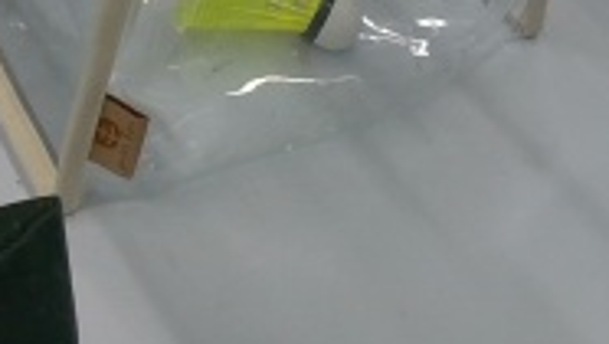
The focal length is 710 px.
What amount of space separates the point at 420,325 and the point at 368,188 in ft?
0.208

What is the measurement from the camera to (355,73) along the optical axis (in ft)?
1.100

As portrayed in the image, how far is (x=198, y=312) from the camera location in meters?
0.266

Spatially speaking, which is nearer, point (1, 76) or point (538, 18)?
point (1, 76)

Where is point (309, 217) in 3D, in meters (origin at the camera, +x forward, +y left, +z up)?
(0.291, -0.003, -0.019)

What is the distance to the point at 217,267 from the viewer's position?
0.276 meters

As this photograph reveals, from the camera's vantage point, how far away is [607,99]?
0.336 m

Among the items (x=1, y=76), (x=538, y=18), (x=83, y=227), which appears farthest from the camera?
(x=538, y=18)

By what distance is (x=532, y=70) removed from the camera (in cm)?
34.3

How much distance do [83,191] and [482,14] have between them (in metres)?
0.213

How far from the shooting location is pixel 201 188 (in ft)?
0.970

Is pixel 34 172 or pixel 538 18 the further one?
pixel 538 18

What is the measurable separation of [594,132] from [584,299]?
8.7cm

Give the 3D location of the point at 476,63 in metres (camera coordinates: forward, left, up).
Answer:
(0.344, -0.085, 0.053)

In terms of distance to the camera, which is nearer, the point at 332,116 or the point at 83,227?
the point at 83,227

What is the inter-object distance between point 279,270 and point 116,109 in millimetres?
85

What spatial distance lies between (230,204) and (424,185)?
8.2 centimetres

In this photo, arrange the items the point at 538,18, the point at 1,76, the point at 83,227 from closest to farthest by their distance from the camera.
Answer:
the point at 83,227 → the point at 1,76 → the point at 538,18

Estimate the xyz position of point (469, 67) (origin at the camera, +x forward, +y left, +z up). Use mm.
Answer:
(342, -81, 51)

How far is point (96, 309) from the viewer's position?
0.868 ft

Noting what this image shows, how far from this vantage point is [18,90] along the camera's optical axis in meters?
0.310

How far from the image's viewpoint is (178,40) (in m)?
0.339

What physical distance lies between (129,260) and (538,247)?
0.164m
